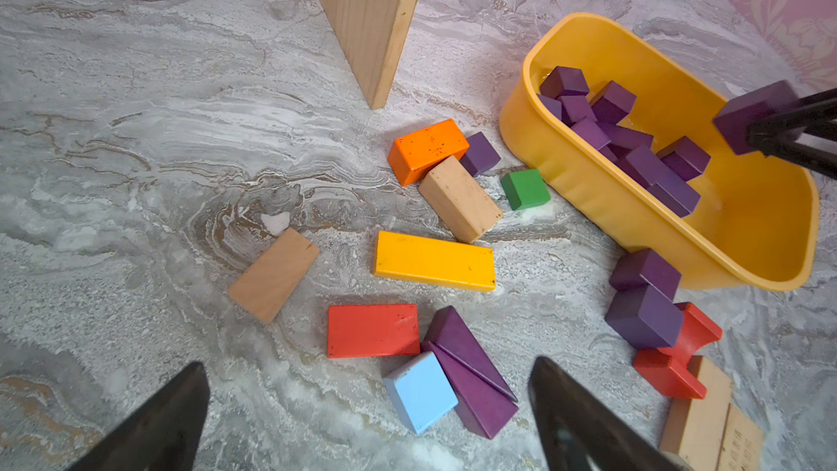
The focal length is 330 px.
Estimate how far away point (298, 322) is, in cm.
22.1
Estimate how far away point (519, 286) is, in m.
0.260
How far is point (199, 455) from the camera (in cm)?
18.5
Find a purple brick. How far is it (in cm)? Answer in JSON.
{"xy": [644, 316], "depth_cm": 23.5}
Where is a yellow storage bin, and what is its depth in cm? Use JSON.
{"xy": [745, 239], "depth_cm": 28.4}
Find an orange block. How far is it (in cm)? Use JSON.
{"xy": [418, 152], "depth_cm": 26.2}
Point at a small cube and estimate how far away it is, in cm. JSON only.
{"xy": [420, 391], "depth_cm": 19.1}
